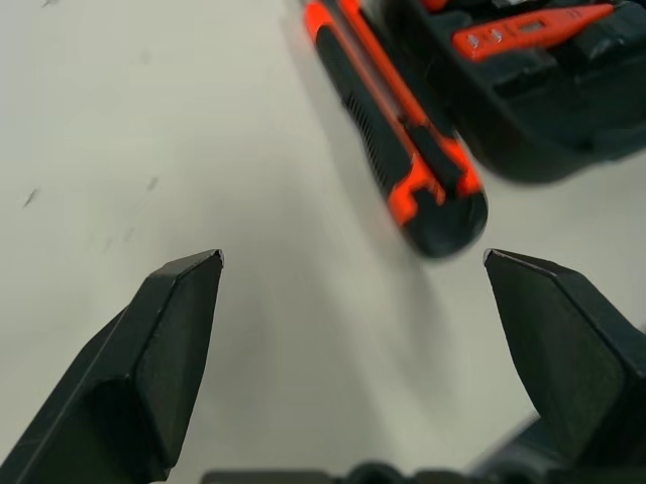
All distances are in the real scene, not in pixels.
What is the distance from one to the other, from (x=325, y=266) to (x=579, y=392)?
0.085 meters

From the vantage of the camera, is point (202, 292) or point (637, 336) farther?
point (202, 292)

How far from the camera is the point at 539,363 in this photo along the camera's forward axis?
0.078 metres

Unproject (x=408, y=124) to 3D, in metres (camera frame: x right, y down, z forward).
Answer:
(0.034, -0.048, 0.158)

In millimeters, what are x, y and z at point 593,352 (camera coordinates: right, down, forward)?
(44, 18, 64)

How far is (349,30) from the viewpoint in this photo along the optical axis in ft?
0.593

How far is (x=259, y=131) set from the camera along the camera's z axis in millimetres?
155

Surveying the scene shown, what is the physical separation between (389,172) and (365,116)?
0.027 metres

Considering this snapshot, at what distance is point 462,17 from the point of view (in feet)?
0.579

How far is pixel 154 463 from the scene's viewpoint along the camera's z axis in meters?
0.066

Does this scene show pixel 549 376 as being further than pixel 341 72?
No

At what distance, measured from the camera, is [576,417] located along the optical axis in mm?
67

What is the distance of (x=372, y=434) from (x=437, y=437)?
21 millimetres

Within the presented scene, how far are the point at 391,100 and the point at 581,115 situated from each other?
88 millimetres

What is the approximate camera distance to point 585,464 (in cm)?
6.4

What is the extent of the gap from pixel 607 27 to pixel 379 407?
0.697ft

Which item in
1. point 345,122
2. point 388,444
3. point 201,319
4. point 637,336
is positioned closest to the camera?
point 637,336

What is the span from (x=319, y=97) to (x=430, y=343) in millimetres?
107

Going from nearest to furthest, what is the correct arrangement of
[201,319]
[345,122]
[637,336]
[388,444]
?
[637,336], [201,319], [388,444], [345,122]

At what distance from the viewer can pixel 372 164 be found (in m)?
0.156

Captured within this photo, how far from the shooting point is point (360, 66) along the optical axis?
0.169 metres

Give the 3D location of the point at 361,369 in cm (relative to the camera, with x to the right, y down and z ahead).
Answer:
(1.2, 4.0, 12.8)

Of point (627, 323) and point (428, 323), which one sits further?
point (428, 323)
